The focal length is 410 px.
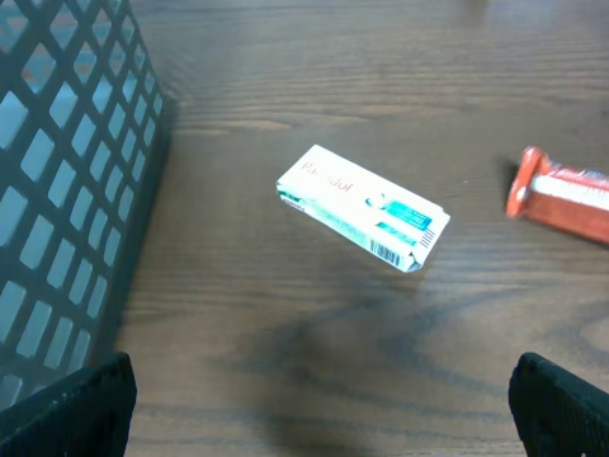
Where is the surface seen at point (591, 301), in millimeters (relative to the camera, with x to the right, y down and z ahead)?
(200, 51, 275)

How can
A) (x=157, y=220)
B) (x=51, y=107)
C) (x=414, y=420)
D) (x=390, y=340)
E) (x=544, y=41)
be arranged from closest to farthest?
(x=51, y=107) → (x=414, y=420) → (x=390, y=340) → (x=157, y=220) → (x=544, y=41)

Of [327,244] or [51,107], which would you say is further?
[327,244]

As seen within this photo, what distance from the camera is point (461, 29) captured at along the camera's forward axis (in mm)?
447

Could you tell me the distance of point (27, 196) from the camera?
20.1 centimetres

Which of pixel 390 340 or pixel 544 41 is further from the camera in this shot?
pixel 544 41

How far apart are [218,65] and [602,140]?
0.388 m

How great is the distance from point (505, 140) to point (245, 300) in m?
0.264

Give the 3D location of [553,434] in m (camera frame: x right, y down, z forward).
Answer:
(0.049, 0.040, 0.077)

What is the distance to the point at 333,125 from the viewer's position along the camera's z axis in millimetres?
393

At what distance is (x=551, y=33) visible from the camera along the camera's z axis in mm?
426

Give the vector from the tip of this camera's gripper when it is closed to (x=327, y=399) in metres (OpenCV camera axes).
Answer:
(0.012, 0.076, 0.170)

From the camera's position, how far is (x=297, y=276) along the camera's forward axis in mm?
314

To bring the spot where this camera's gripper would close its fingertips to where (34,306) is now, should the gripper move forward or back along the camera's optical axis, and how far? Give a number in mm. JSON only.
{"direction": "forward", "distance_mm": 112}

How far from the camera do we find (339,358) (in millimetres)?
278

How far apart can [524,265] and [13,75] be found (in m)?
0.327

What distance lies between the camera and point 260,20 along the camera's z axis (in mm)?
501

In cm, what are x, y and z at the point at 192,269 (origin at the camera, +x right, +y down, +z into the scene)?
(-8.7, 3.2, 32.7)

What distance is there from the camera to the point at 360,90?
1.356 feet

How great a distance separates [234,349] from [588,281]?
0.839 feet

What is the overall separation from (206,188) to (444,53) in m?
0.285

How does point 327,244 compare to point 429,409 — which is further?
point 327,244

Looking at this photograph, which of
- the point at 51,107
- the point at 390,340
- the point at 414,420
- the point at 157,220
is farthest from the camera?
the point at 157,220

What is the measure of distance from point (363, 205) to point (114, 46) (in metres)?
0.202

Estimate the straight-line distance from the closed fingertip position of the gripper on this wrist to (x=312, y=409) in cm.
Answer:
18.7

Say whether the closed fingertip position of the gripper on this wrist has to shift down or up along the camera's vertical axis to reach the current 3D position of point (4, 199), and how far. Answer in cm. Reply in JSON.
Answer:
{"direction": "up", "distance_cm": 4.7}

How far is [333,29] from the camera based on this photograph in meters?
0.475
